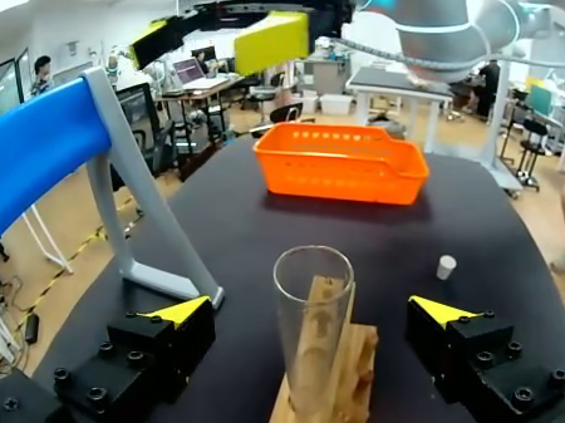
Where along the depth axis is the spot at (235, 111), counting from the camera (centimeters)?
385.1

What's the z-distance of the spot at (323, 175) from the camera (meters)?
0.426

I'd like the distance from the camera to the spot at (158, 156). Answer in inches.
51.7

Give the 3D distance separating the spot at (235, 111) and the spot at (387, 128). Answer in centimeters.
256.4

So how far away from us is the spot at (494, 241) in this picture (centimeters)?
32.8

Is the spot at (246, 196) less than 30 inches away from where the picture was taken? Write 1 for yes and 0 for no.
1

